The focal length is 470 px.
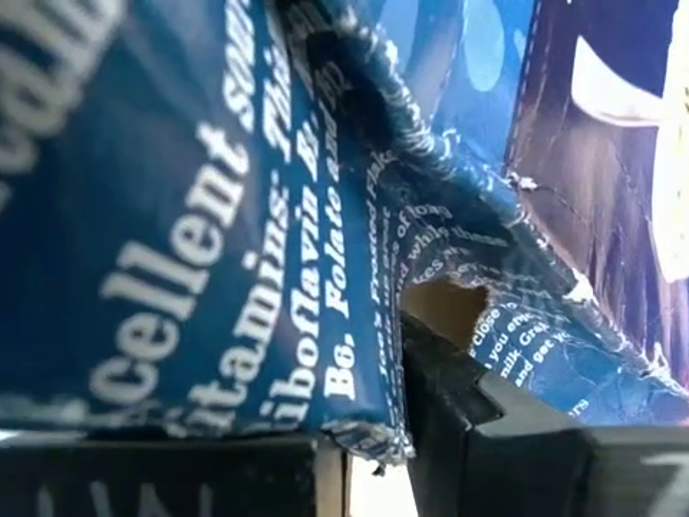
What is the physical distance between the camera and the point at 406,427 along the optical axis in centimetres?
8.3

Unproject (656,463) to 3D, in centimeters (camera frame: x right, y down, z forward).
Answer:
(2.4, 1.6, 3.6)

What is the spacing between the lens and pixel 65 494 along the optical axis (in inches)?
1.39

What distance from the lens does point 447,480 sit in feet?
0.221

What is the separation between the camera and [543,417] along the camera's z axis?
0.061 meters

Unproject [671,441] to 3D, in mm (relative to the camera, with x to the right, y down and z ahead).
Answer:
(25, 14, 36)

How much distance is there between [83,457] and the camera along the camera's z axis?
1.36 inches

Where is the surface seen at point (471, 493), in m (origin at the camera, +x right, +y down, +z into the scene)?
(0.016, 0.030, 0.059)

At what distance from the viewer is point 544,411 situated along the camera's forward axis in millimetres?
62

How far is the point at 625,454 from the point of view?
36 millimetres

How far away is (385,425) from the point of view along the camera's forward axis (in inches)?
2.73

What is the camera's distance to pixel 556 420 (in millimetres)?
60
